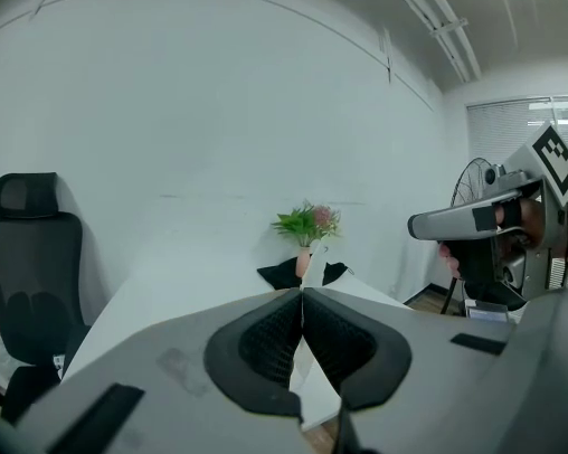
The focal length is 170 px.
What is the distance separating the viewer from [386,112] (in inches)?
35.80

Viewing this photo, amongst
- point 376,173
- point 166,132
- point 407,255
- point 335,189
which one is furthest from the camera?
point 407,255

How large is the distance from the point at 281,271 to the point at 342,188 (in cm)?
53.1

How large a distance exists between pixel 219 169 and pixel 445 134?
104.44 inches

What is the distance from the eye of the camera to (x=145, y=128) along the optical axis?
45.8cm

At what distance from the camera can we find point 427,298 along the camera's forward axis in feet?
5.290

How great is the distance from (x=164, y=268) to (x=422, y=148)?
79.73 inches

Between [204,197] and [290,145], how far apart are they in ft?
1.386

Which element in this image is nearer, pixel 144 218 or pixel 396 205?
pixel 144 218

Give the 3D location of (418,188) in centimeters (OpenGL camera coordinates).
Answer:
(119.5, 31.8, -121.5)

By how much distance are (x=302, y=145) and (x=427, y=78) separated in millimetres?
2148

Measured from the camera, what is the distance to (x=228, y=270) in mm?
695

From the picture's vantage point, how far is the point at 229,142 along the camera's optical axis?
1.949ft

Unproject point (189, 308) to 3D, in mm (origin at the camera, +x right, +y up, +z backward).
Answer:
(-311, -272, -506)

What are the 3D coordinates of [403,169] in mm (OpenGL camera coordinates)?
(914, 426, -1071)

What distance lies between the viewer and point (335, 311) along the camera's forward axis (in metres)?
0.082

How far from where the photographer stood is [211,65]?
1.581 ft

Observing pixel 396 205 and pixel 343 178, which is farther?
pixel 396 205

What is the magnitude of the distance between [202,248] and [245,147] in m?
0.435

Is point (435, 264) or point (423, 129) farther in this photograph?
point (435, 264)

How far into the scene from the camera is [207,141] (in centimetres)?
56.0

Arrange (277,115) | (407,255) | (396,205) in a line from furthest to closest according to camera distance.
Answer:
(407,255) > (396,205) > (277,115)

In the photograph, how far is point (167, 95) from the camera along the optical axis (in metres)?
0.455
